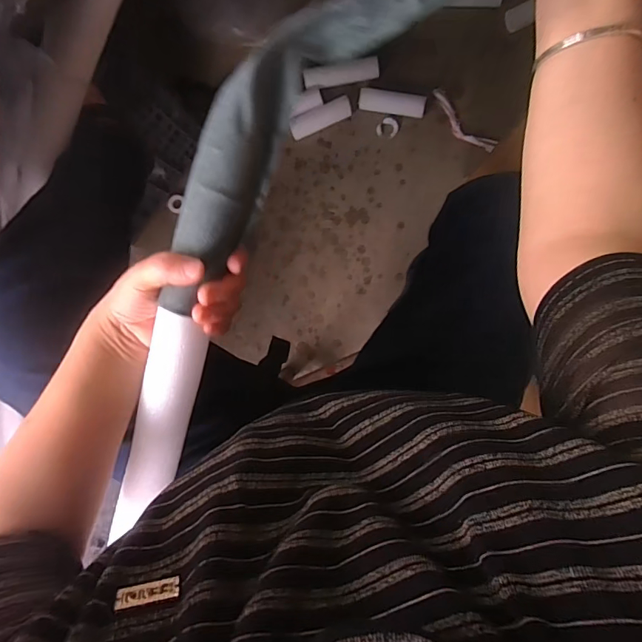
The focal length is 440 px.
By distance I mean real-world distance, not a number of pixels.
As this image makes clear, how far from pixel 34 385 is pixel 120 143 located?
20.14 inches

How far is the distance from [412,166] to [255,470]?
0.951 meters

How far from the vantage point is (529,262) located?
0.317 m

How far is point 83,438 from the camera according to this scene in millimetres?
349

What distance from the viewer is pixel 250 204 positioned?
1.089ft

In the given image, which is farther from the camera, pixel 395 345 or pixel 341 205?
pixel 341 205

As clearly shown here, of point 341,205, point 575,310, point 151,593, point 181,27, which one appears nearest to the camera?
point 151,593

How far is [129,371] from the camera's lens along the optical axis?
0.365 m

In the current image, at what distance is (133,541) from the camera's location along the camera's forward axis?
0.226 metres

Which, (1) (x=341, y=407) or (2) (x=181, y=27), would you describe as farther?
(2) (x=181, y=27)

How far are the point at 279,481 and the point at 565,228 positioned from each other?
246 millimetres

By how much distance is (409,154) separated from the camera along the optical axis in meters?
1.040

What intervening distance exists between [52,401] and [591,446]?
36.5 cm

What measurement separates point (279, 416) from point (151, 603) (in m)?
0.134

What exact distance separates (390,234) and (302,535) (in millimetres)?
884

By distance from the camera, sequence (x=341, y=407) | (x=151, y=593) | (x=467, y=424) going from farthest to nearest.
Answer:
(x=341, y=407) > (x=467, y=424) > (x=151, y=593)

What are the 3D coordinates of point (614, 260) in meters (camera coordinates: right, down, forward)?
(0.178, -0.037, 0.265)

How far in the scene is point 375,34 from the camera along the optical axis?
29.4 cm

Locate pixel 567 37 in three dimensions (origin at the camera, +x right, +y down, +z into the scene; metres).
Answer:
(0.167, -0.192, 0.297)

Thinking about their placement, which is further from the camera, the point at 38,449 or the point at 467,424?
the point at 38,449

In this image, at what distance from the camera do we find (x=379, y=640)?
0.149m

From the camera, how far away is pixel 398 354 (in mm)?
574

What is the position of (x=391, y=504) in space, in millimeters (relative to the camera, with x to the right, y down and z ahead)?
(40, 104, 248)
